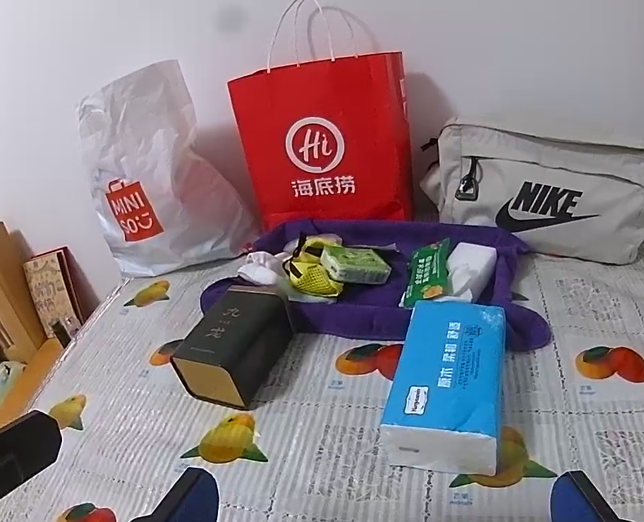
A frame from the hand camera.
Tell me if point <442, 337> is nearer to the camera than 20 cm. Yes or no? no
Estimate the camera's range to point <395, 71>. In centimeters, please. 57.3 cm
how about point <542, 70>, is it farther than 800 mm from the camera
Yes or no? no
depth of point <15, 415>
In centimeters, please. 75.5 cm
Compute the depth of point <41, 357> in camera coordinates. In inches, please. 36.2 in
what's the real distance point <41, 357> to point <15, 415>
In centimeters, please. 18.9 cm
